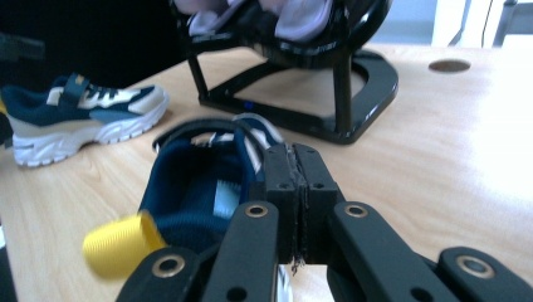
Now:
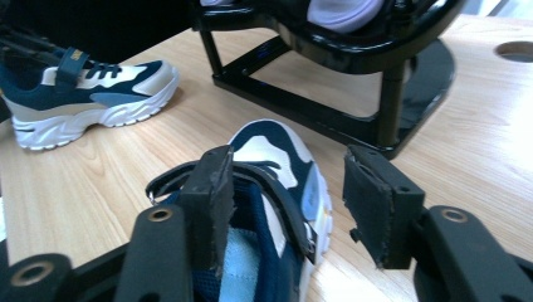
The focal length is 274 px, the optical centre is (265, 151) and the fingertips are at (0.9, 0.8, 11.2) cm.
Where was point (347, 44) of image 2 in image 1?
[305, 49]
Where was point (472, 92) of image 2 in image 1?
[412, 95]
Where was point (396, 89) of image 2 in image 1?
[346, 84]
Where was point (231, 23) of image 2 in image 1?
[215, 46]
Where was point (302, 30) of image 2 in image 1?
[271, 43]
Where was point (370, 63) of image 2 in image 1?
[323, 61]
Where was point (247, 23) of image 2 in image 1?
[228, 44]
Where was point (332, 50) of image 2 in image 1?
[294, 54]
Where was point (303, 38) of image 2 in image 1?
[272, 48]
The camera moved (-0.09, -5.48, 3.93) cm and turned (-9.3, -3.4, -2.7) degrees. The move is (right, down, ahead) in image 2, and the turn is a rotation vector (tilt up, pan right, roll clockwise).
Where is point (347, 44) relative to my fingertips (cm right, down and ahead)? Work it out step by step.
Match in image 1: (305, 49)
Lens distortion: small
With the camera's turn undone = (305, 49) rotated by (9.3, 3.4, 2.7) degrees = (332, -4)
Parallax in y = -4 - 44 = -48 px
Pixels from centre = -4 - 151 = -155 px
Depth = (focal length · move down - pixels from centre · move ahead) / parallax = (274 · (-5.48) - (-155) · 3.93) / (-48) = (-1501.52 - (-609.15)) / (-48) = -892.37 / (-48) = 18.6 cm
Right of the camera = (x - centre x) · depth / focal length = (347 - 265) · 18.6 / 274 = 5.6 cm
Down from the camera = (y - centre y) · depth / focal length = (44 - 151) · 18.6 / 274 = -7.3 cm
Offset = (right, down, depth) - fingertips = (5.6, -7.3, 18.6) - (0.9, 0.8, 11.2) = (4.7, -8.1, 7.4) cm
Between the fingers? no
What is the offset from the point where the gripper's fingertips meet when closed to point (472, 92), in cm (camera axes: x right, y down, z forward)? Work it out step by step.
Match in image 1: (412, 95)
Lens distortion: small
With the camera's turn undone = (412, 95) rotated by (9.3, 3.4, 2.7) degrees = (445, 52)
Parallax in y = 52 - 92 = -40 px
Pixels from centre = 52 - 151 = -99 px
Depth = (focal length · move down - pixels from centre · move ahead) / parallax = (274 · (-5.48) - (-99) · 3.93) / (-40) = (-1501.52 - (-389.07)) / (-40) = -1112.45 / (-40) = 27.8 cm
Right of the camera ≈ 21.3 cm
Down from the camera ≈ -6.1 cm
Offset = (right, down, depth) - fingertips = (21.3, -6.1, 27.8) - (0.9, 0.8, 11.2) = (20.4, -6.9, 16.6) cm
Between the fingers? no
